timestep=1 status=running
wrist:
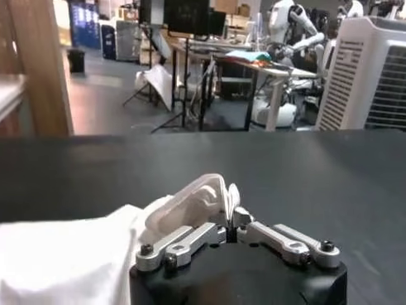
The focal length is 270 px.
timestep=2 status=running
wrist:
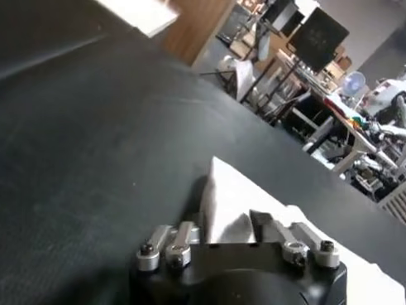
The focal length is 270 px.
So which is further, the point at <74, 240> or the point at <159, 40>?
The point at <159, 40>
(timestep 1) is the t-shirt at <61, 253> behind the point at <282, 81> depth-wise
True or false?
False
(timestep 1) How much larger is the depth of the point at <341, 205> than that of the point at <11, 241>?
Roughly 4.6 inches
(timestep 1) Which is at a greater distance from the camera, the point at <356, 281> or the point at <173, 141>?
The point at <173, 141>
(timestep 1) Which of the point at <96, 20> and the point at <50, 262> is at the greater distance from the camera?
The point at <96, 20>
